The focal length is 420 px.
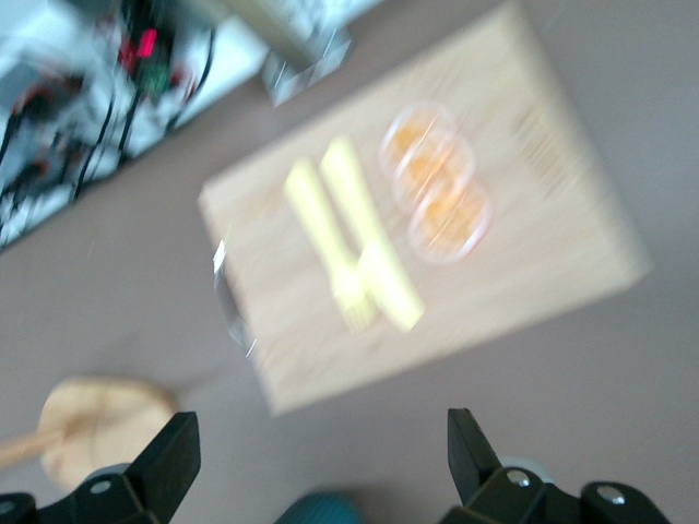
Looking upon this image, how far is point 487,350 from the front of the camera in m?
0.36

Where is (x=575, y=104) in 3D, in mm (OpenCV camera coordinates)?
(181, -130, 341)

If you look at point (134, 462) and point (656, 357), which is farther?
point (656, 357)

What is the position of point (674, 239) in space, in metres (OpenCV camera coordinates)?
(0.242, -0.018, 0.314)

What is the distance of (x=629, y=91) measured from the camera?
12.92 inches

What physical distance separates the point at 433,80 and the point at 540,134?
10.3 centimetres

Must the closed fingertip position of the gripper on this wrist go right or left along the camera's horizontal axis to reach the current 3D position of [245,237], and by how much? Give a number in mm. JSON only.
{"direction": "left", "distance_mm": 100}

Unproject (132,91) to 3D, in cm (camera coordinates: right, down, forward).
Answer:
(-24.0, -18.9, 45.8)

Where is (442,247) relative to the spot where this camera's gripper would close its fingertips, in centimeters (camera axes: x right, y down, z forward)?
(8.9, -7.4, 20.1)

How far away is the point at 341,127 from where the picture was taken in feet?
1.31

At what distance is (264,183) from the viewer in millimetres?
431

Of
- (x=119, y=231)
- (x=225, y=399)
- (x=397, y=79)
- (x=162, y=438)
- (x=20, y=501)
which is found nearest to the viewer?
(x=20, y=501)

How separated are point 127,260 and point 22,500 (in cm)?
44.9

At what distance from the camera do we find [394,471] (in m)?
0.38

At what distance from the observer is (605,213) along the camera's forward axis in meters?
0.33

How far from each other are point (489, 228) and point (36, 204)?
55.4 cm

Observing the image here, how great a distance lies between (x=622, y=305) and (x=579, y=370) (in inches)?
2.38

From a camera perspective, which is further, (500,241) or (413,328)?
(413,328)

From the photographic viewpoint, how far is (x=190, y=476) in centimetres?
14.1

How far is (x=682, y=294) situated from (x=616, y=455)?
0.434ft

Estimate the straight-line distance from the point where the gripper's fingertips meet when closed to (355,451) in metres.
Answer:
0.26

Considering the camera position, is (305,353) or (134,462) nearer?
(134,462)

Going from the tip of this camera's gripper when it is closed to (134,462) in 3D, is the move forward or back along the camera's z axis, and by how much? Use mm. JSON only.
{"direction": "back", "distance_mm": 48}

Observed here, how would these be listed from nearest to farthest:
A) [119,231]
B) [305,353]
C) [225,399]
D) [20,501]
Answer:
[20,501] < [305,353] < [225,399] < [119,231]

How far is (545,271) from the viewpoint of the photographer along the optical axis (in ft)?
1.09

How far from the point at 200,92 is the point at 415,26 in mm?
233

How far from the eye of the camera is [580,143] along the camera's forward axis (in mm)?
338
